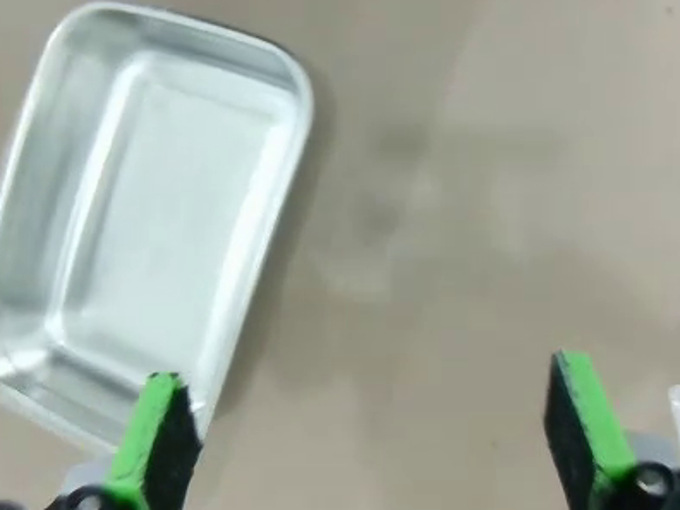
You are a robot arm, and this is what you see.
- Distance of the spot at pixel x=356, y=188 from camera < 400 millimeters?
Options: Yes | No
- Yes
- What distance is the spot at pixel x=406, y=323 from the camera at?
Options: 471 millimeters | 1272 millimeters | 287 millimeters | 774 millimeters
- 287 millimeters
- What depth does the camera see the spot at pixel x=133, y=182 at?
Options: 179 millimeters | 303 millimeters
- 303 millimeters
